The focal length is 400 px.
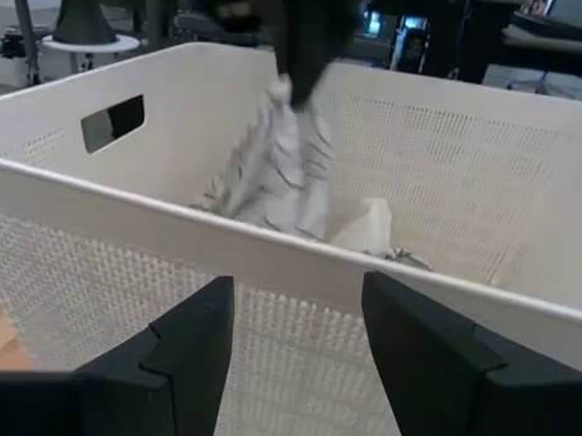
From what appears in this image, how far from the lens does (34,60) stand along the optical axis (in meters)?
2.994

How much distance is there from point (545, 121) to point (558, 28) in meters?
0.955

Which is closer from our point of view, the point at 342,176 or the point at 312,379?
the point at 312,379

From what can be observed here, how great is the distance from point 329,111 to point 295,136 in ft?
0.418

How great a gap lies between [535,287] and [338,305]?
31.1cm

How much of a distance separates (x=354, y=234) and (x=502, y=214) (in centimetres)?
15.9

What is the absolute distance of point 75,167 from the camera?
257mm

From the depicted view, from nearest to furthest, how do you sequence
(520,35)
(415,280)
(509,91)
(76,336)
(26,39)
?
(415,280), (76,336), (509,91), (520,35), (26,39)

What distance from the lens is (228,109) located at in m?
0.416

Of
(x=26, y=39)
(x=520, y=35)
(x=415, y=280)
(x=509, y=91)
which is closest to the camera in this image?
(x=415, y=280)

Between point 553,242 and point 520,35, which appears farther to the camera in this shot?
point 520,35

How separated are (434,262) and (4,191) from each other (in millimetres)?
402

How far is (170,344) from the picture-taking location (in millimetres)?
64

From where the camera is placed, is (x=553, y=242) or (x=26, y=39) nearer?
(x=553, y=242)

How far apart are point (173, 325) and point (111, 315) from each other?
0.419ft

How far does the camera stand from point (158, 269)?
15.5 cm

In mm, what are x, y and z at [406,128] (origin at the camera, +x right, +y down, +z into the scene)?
(111, -86, 395)

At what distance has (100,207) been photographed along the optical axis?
0.492 feet

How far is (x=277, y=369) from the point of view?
17.3 cm

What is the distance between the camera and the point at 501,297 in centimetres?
12.9

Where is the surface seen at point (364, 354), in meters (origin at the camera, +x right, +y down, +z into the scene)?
(0.027, 0.051, 0.153)

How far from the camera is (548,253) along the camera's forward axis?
1.219 feet

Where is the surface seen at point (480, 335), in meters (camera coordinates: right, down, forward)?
(0.032, 0.020, 0.071)
